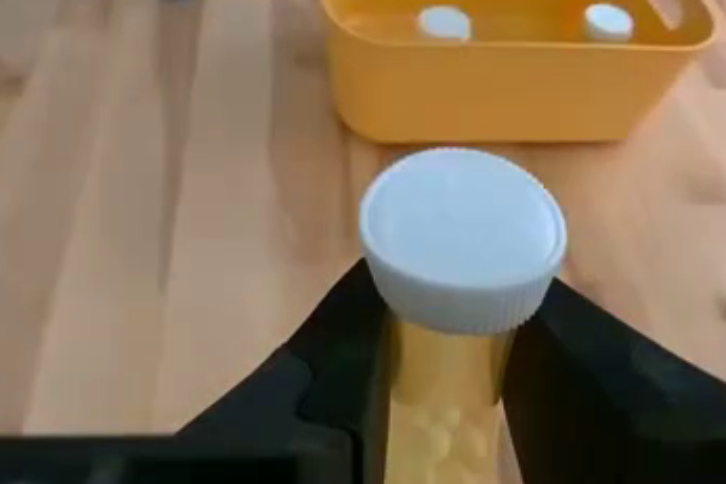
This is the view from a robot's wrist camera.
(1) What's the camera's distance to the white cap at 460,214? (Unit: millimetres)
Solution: Approx. 81 millimetres.
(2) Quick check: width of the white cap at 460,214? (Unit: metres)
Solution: Approx. 0.024 metres.
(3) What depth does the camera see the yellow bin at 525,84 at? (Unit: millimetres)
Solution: Approx. 333 millimetres.
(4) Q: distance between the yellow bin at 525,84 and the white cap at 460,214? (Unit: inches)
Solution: Approx. 10.4 inches.
